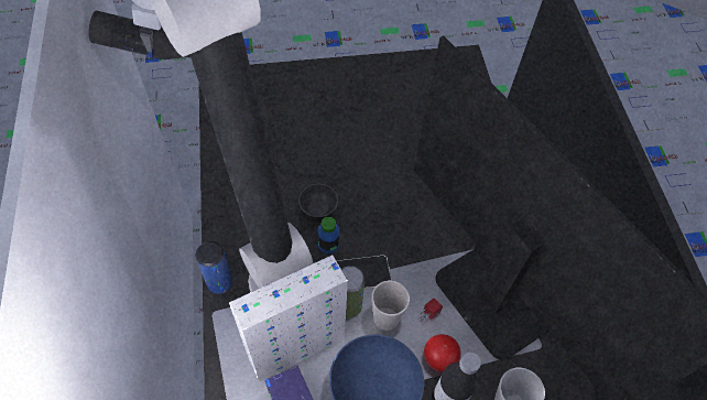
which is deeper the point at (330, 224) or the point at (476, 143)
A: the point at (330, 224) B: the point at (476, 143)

A

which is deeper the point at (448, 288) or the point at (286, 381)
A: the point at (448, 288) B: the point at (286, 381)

A

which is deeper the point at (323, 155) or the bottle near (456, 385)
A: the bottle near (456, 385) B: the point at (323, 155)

B

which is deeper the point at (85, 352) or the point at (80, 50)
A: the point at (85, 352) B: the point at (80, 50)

B

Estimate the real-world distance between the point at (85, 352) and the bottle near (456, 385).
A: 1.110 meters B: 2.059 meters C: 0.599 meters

C

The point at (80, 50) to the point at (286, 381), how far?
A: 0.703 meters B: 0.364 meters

A

